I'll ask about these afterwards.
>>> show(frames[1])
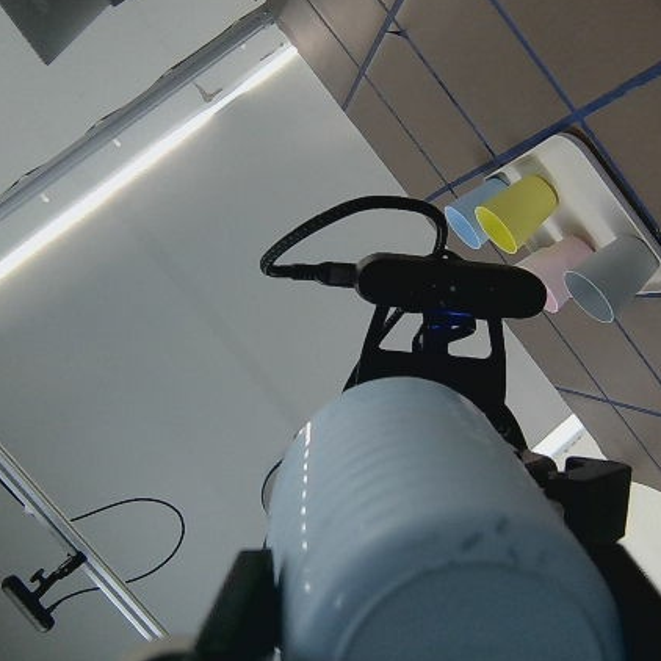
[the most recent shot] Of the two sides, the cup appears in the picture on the right.
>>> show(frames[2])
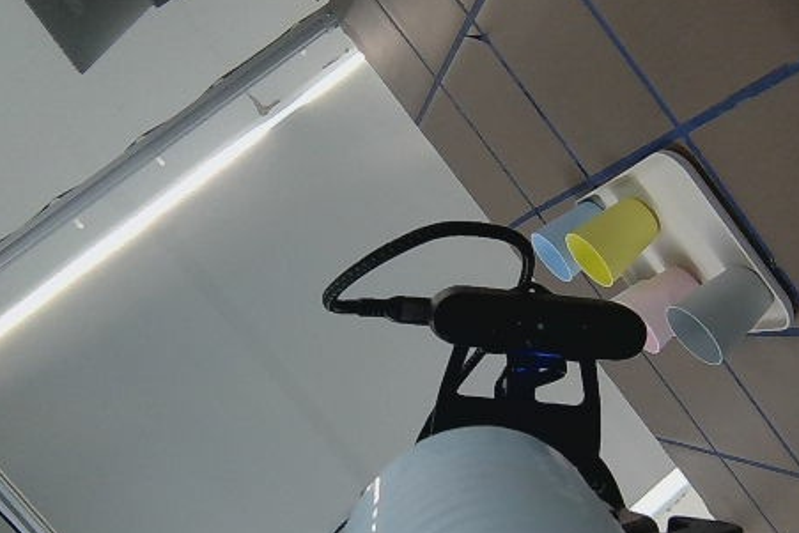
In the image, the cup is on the right.
